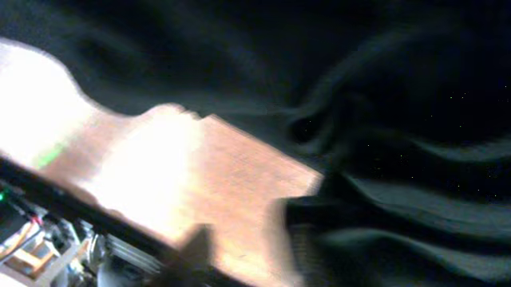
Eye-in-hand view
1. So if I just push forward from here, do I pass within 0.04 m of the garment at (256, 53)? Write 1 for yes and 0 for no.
0
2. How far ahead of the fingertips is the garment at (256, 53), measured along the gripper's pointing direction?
0.026 m ahead.
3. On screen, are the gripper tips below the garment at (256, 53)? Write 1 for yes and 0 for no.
1.
